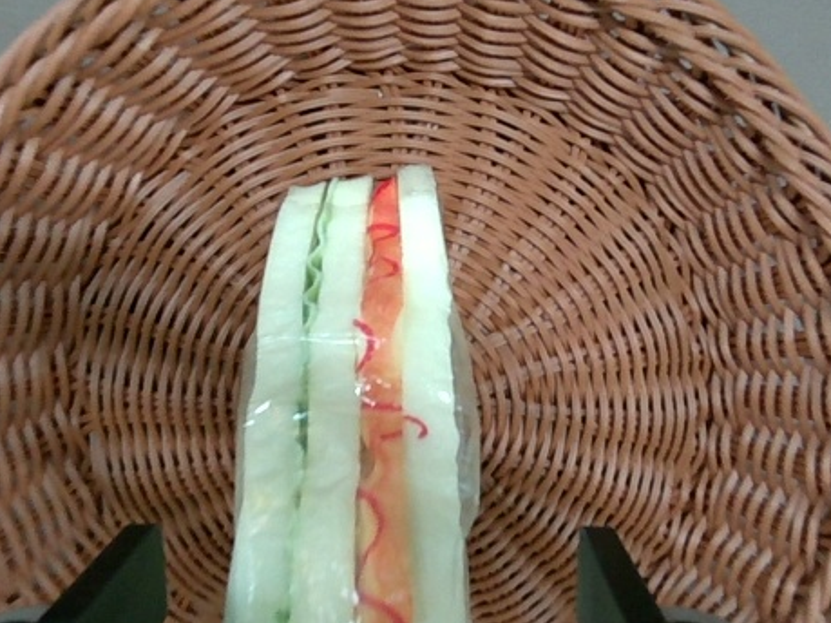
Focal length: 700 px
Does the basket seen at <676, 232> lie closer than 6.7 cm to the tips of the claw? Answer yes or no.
no
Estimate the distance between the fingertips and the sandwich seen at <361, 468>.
I estimate 1.2 in.
